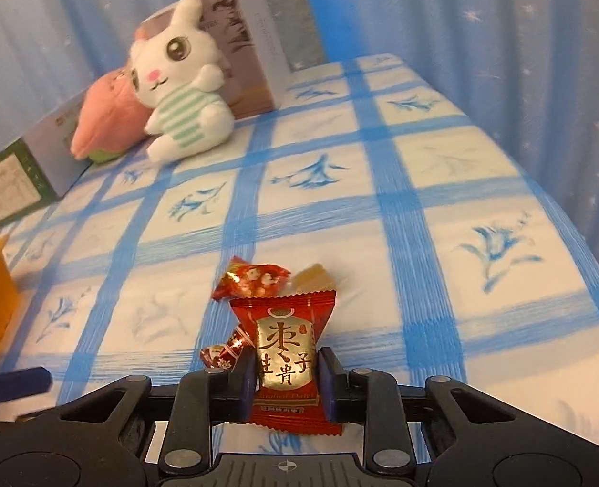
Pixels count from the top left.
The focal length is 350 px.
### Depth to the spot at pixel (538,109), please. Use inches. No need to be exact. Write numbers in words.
Nineteen inches

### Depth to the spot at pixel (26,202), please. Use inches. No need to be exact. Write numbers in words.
Nineteen inches

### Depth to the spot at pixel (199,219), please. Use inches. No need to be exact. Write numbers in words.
Twelve inches

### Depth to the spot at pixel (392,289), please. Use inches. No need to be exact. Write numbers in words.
Eight inches

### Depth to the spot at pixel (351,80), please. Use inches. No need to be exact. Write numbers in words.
Eighteen inches

